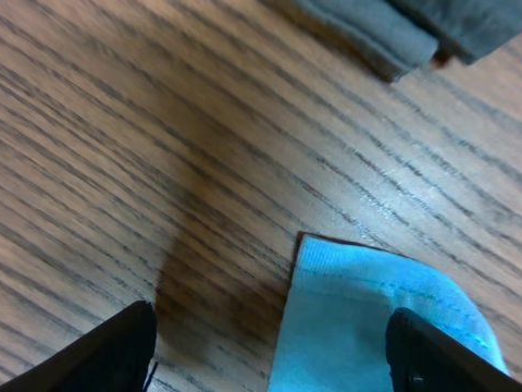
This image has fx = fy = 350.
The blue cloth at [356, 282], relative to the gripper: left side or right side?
My answer: right.
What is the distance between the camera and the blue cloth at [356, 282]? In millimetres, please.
Estimated at 101 mm.
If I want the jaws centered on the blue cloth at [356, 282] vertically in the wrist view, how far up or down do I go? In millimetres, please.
Roughly 6 mm up.
